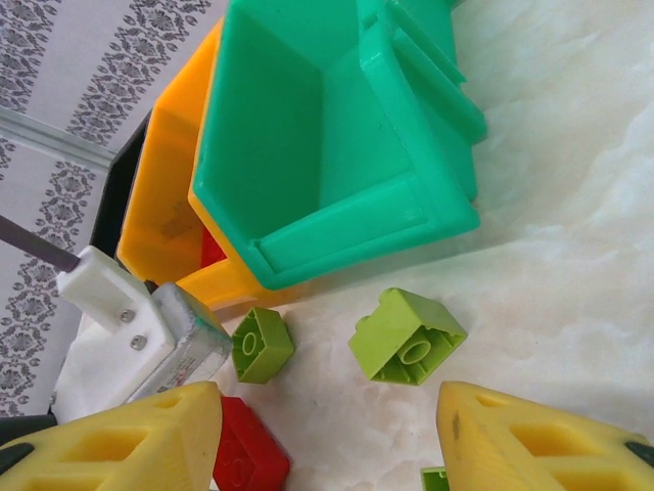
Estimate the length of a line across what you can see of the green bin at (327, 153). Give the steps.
Actual size ≈ 13.3 cm
Edges: (199, 145), (473, 145)
Size in pixels = 473 - 199 = 274 px
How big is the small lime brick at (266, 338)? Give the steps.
Actual size ≈ 4.2 cm
Edges: (237, 376), (282, 318)
Size in pixels = √((282 - 237)² + (376 - 318)²) = 73 px
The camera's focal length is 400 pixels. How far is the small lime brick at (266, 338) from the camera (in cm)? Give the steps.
Depth = focal length × actual size / size in pixels = 400 × 4.2 / 73 = 23.0 cm
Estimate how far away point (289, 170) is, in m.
0.233
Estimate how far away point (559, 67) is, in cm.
16.1
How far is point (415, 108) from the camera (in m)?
0.128
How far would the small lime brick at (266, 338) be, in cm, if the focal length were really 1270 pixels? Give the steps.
Depth = focal length × actual size / size in pixels = 1270 × 4.2 / 73 = 73.1 cm
